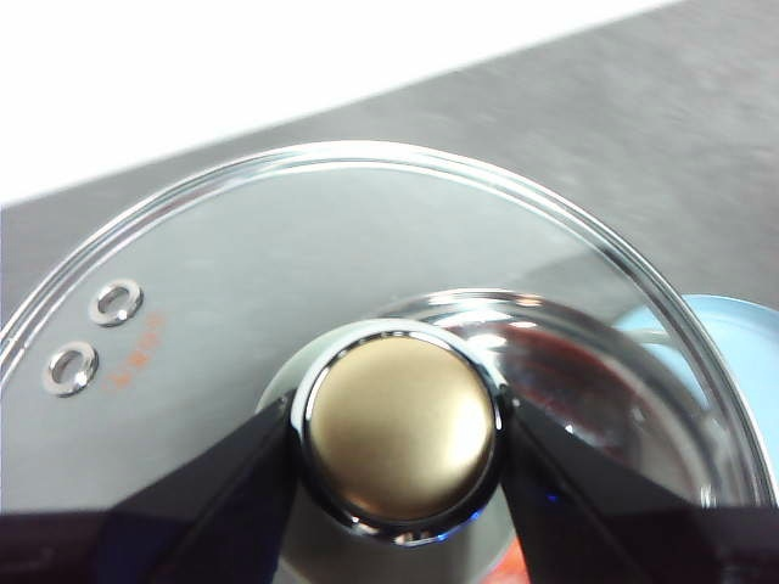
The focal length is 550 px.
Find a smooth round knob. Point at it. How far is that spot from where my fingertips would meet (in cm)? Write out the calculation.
Where the fingertips would meet: at (398, 404), depth ≈ 13.3 cm
Smooth round knob: at (402, 437), depth ≈ 10.5 cm
Forward = object depth − fingertip depth = 10.5 − 13.3 = -2.8 cm
Right of the fingertips ≈ 0.1 cm
Down from the fingertips ≈ 0.1 cm
Straight-line distance = √(forward² + right² + down²) = √((-2.8)² + 0.1² + 0.1²) = 2.8 cm
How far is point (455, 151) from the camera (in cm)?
69.0
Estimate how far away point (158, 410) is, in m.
0.184
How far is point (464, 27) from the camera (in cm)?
76.7
